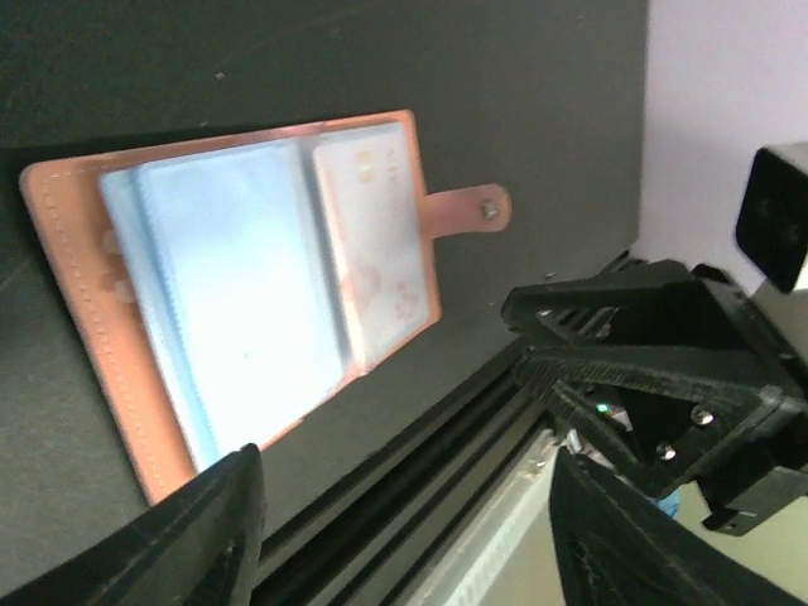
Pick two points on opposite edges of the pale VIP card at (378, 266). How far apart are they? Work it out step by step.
Physical size ≈ 9.5 cm
Edge pixels: (357, 128), (392, 350)
Size in pixels = √((392 - 357)² + (350 - 128)²) = 225 px
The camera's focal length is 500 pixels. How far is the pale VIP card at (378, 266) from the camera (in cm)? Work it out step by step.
Depth = focal length · physical size / size in pixels = 500 · 9.5 / 225 = 21.1 cm
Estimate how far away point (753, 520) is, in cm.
17.8
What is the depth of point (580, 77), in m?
0.409
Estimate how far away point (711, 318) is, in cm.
19.5
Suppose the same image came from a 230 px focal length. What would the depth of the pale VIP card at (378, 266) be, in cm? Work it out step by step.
Depth = focal length · physical size / size in pixels = 230 · 9.5 / 225 = 9.7 cm
